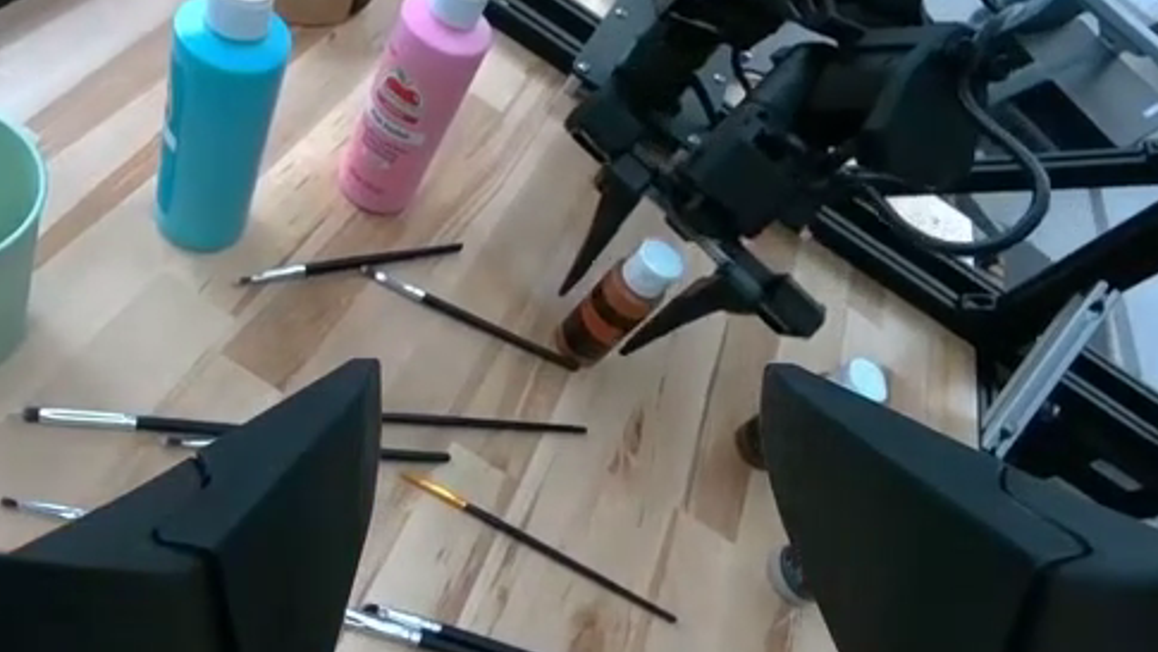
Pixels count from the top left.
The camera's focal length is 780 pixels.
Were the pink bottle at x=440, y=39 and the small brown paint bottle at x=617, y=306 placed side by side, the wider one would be the pink bottle.
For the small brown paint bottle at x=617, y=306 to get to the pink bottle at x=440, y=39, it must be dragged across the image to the left.
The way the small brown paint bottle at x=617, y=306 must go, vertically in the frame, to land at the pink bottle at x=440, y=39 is up.
